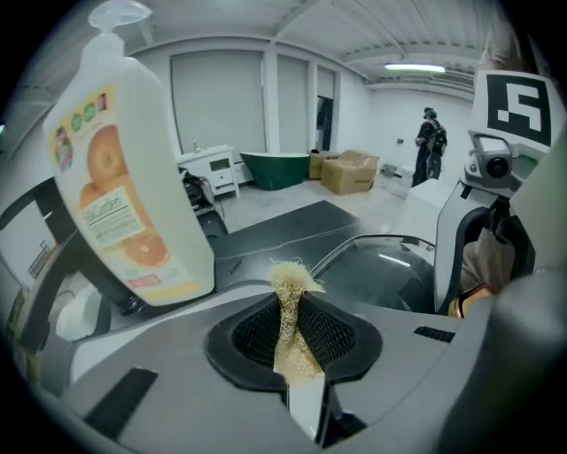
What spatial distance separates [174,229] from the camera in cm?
8.1

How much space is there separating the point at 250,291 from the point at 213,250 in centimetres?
9.2

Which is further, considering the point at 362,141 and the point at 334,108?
the point at 362,141

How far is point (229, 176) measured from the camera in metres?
1.970

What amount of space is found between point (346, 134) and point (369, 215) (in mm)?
2802

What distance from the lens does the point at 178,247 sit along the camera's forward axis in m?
0.085

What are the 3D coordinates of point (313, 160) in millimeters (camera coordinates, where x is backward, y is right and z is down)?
(-2483, 484, -1287)

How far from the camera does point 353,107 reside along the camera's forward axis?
274.8 centimetres

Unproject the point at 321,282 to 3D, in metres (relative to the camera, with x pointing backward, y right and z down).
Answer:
(-0.147, 0.038, 0.066)

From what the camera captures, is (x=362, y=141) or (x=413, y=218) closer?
(x=413, y=218)

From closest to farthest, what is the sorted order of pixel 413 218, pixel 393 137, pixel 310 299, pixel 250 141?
pixel 310 299
pixel 413 218
pixel 250 141
pixel 393 137

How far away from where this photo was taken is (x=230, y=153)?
181.9 cm

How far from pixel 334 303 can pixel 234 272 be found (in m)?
0.126

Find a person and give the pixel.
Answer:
(432, 141)

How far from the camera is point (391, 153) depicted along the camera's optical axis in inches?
121.88

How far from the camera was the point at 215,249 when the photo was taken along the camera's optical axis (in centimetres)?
18.6

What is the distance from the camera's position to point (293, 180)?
8.079 feet

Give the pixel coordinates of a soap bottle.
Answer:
(125,168)

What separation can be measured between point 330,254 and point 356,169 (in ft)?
7.368
